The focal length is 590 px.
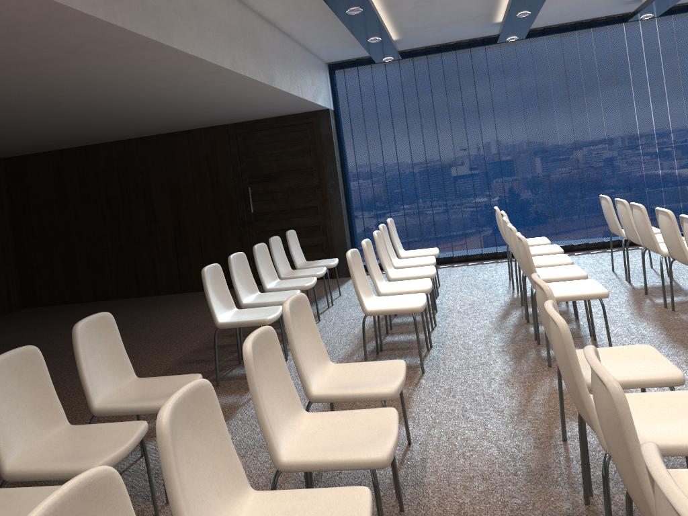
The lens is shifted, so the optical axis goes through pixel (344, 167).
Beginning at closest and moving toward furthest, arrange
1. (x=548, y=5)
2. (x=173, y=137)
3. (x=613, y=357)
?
(x=613, y=357) → (x=548, y=5) → (x=173, y=137)

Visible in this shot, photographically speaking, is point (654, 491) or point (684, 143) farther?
point (684, 143)

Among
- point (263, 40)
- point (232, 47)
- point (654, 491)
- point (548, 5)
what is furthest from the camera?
point (548, 5)

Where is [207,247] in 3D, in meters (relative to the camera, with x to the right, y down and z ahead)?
(-2.07, 1.22, 8.91)

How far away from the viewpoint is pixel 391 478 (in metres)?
2.86

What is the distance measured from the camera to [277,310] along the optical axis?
4792 mm

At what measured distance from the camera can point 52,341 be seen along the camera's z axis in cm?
683

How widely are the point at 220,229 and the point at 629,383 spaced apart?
706 centimetres

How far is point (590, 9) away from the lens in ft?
24.4

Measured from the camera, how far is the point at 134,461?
11.2ft

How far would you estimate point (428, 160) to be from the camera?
849 centimetres

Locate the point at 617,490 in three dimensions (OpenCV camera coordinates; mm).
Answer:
(1169, 1386, 2521)

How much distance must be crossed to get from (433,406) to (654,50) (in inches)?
251

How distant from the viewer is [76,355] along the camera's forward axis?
9.98 ft

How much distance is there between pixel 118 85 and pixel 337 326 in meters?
3.05

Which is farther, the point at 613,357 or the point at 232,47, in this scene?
the point at 232,47

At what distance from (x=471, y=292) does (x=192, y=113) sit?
390 centimetres

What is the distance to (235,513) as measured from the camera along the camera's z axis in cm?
186

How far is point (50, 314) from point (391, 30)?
638 centimetres

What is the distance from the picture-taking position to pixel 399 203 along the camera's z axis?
8.59 meters

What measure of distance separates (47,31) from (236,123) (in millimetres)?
5655

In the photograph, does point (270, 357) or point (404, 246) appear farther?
point (404, 246)

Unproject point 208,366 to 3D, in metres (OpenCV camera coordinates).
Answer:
(-1.17, 1.72, 5.07)
